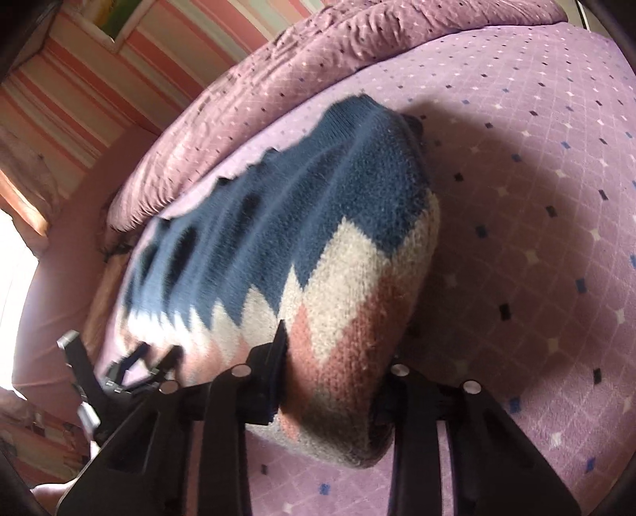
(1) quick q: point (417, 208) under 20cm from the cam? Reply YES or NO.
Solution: YES
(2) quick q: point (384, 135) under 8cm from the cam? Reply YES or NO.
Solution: NO
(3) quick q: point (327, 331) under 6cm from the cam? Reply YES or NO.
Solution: NO
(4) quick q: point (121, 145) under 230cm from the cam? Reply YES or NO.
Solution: YES
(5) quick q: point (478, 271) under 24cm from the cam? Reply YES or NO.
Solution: YES
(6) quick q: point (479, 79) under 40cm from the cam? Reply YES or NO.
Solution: YES
